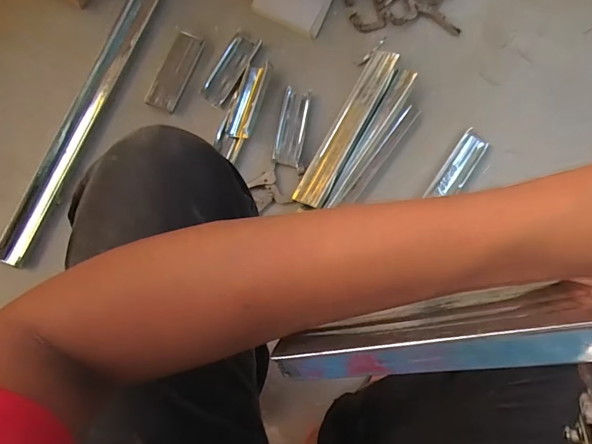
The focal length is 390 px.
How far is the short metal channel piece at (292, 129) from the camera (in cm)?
68.6
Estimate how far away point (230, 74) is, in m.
0.69
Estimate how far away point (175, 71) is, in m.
0.67
